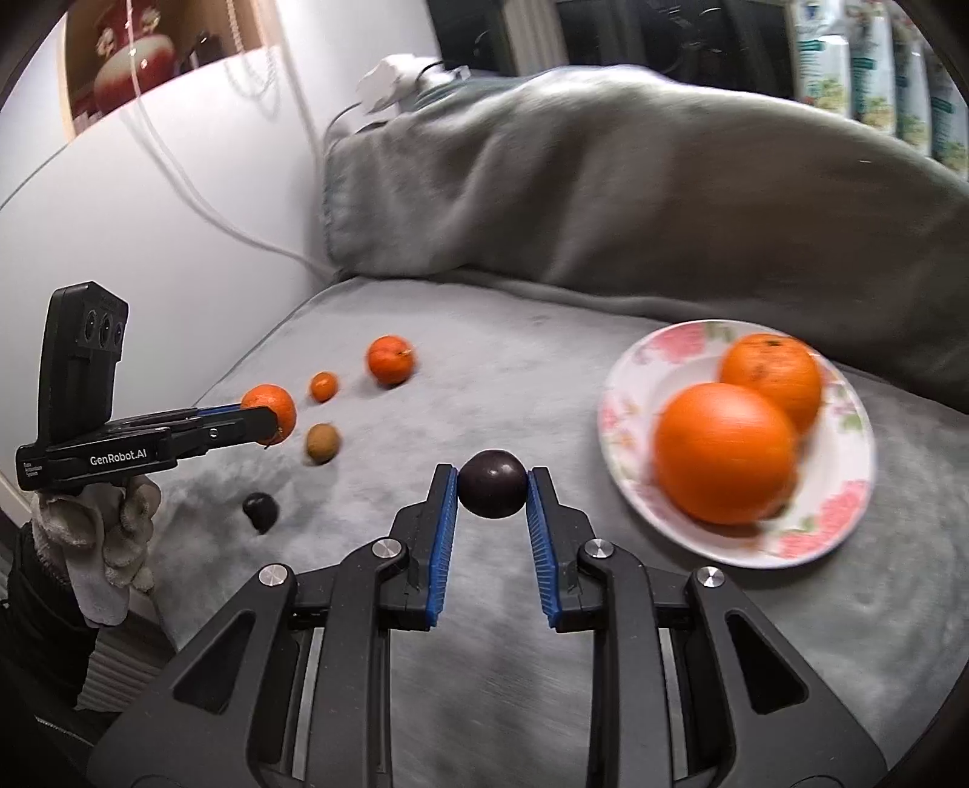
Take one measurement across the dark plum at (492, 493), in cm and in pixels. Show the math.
Real size ~ 2.3 cm
Edge pixels: (492, 449), (492, 519)
Size in pixels = 519 - 449 = 70 px
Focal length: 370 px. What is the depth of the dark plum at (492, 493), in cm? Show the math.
Depth = focal length * real size / size in pixels = 370 * 2.3 / 70 = 12.2 cm
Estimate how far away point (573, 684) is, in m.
0.122
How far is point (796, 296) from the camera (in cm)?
21.5
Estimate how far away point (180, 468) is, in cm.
28.1
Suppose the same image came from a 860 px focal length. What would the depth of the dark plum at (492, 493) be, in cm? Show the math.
Depth = focal length * real size / size in pixels = 860 * 2.3 / 70 = 28.3 cm
